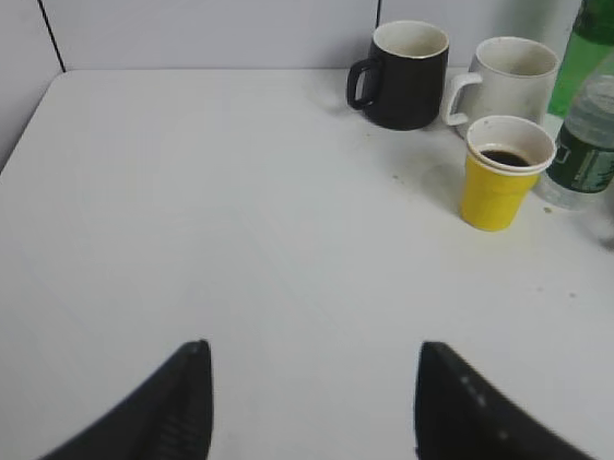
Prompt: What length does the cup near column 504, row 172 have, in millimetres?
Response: Maybe 100 millimetres.

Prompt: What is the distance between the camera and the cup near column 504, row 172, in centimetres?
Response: It's 44.0 centimetres away.

